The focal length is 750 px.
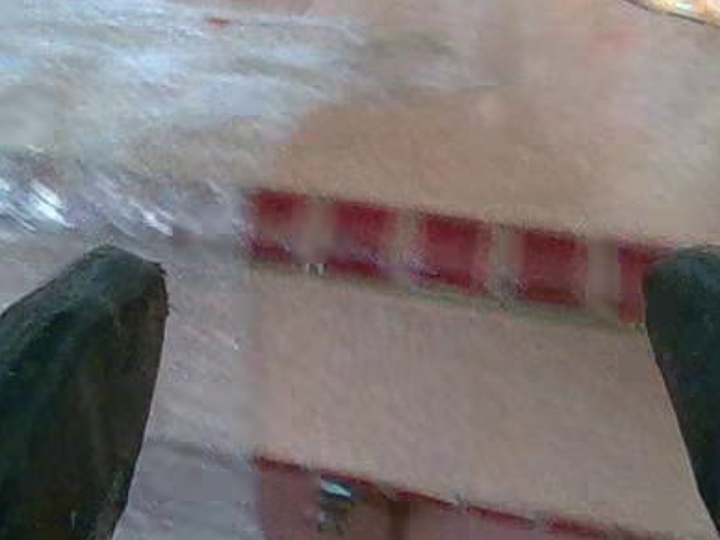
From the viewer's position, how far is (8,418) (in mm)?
62

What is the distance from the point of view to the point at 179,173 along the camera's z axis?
168 mm

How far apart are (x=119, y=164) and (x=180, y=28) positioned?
9.6cm

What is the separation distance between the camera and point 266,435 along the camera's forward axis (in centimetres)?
18.9

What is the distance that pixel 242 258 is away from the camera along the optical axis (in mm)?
158

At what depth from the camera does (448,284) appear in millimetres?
154

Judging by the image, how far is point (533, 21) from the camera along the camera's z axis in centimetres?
28.0

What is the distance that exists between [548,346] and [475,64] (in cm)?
11.8

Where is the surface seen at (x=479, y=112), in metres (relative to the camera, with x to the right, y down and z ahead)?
(0.034, -0.045, 0.209)

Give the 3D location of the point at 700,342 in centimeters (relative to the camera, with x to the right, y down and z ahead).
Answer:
(4.0, 0.8, 8.8)

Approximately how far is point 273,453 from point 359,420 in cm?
2.8

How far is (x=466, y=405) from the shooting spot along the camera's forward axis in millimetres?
169

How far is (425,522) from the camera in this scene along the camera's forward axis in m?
0.202

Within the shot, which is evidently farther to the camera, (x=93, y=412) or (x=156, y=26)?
(x=156, y=26)

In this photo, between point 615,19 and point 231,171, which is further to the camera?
point 615,19

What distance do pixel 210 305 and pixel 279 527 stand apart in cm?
8.8

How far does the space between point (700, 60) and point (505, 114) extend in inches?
3.73

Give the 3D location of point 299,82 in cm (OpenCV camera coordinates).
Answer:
(-1.8, -5.5, 21.5)

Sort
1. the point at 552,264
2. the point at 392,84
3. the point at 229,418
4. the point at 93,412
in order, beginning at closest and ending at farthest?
the point at 93,412 < the point at 552,264 < the point at 229,418 < the point at 392,84

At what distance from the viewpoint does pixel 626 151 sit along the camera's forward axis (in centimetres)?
19.5

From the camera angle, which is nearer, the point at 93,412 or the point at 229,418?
the point at 93,412

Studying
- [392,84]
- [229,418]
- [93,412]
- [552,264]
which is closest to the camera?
[93,412]
